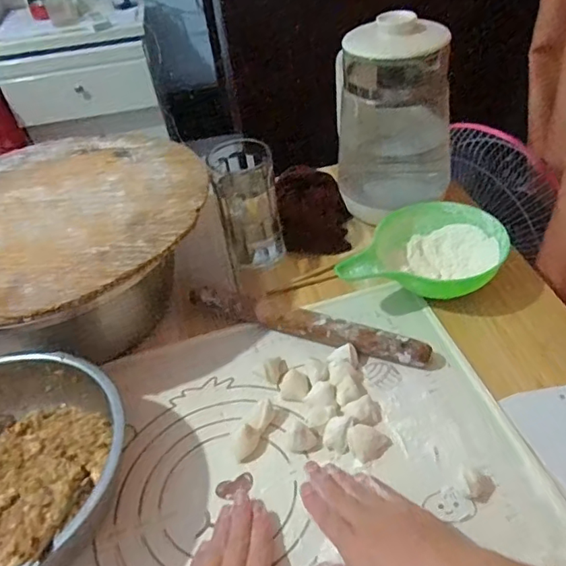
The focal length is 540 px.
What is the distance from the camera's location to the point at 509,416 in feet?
1.600

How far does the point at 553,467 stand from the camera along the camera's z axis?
44.4 cm

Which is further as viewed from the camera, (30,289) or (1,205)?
(1,205)

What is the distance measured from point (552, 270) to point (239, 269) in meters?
0.459

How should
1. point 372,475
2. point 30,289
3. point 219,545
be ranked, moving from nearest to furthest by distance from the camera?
point 219,545, point 372,475, point 30,289

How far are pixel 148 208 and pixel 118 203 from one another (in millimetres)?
40

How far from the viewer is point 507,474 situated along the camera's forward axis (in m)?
0.440

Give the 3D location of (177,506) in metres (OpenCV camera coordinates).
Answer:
(-0.092, 0.196, 0.462)

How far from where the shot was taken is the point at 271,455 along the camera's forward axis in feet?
1.606

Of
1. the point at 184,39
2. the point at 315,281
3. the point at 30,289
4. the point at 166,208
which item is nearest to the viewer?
the point at 30,289

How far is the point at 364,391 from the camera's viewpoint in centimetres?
52.4

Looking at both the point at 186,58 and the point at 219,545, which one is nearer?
the point at 219,545

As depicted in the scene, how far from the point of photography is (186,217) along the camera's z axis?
0.571 m

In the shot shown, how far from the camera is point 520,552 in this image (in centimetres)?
39.6

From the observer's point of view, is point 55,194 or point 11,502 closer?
point 11,502

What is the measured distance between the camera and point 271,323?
1.964 feet

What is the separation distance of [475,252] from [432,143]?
171mm

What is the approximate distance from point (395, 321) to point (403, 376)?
76 mm

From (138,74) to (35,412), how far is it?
4.635 feet

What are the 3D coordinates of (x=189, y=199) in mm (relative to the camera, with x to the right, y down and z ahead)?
(-100, -89, 597)

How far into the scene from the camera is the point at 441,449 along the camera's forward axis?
0.470m

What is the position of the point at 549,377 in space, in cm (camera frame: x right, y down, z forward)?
(26.3, 9.3, 51.3)

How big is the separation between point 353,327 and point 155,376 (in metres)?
0.216
